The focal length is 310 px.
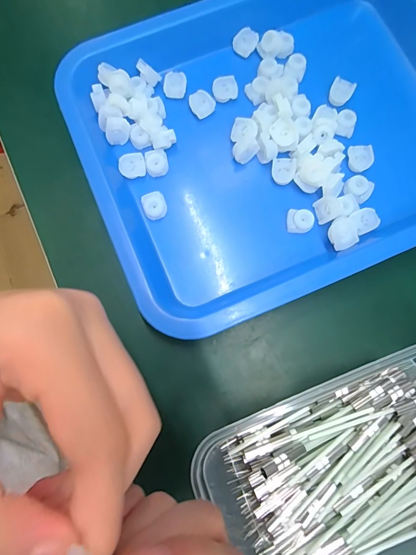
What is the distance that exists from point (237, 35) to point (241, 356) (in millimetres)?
245

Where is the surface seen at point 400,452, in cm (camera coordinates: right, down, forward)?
(11.4, 10.4, 18.6)

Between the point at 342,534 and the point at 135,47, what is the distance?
0.34 meters

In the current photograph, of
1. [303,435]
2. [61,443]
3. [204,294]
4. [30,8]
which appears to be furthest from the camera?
[30,8]

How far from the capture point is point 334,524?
173mm

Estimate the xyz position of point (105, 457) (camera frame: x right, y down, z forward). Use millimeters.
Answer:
(-28, 49, 86)

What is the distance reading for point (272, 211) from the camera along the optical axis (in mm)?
227

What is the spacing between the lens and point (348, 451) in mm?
182

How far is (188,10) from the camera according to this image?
230 millimetres

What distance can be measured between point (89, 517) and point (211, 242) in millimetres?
169

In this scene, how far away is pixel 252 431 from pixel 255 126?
0.20 m

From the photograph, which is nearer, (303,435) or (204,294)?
(303,435)

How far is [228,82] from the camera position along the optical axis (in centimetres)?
23.9

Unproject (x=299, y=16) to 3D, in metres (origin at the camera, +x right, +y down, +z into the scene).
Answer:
(0.074, -0.211, 0.255)

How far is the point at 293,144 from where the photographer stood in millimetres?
223

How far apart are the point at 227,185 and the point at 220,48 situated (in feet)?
0.38

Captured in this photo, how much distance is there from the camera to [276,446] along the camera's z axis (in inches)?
6.91

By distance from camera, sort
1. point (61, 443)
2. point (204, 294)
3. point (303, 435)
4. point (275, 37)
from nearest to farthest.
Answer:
point (61, 443) → point (303, 435) → point (204, 294) → point (275, 37)

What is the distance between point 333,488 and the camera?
176 millimetres

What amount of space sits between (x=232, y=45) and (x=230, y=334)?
22.7 centimetres

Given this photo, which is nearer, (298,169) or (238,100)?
(298,169)

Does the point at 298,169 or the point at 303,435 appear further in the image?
the point at 298,169

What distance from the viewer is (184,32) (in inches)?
9.30
